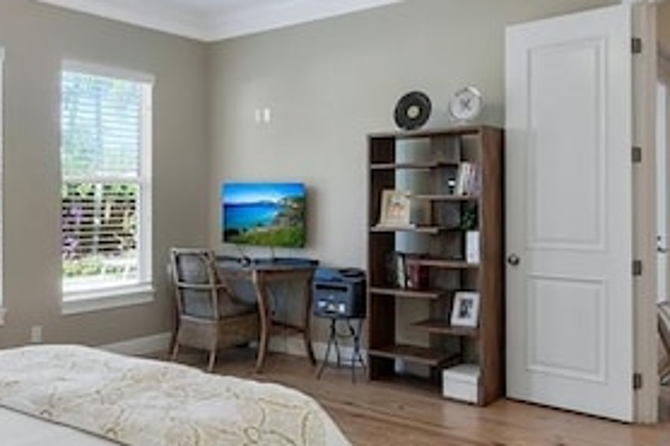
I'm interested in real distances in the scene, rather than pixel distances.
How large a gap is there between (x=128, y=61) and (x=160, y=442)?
4.18 meters

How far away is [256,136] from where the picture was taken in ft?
19.0

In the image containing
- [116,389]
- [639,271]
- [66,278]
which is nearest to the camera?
[116,389]

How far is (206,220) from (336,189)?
4.51ft

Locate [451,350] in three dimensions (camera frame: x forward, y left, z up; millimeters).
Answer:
(4858, -785, -874)

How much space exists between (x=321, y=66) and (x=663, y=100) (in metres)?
2.93

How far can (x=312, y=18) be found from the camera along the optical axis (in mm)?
5441

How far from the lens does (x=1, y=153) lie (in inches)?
176

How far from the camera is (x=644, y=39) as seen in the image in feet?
13.2

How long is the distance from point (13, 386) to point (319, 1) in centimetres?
398

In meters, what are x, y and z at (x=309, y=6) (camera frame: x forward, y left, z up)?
(5.41, 0.22, 1.73)

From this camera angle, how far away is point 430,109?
15.9 feet

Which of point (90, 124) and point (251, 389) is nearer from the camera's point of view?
point (251, 389)

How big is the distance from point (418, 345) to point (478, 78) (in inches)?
75.4

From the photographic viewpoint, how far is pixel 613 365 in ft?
13.3

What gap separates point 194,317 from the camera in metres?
5.06

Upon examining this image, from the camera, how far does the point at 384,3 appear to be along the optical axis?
5.09 m

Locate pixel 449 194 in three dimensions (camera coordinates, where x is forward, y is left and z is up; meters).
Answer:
(4.69, -0.75, 0.20)

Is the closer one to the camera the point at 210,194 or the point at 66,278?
the point at 66,278

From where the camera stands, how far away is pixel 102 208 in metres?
5.25

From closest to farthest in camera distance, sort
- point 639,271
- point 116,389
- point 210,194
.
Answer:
point 116,389 < point 639,271 < point 210,194

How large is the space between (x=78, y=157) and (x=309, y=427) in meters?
3.67

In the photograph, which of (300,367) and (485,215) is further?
(300,367)
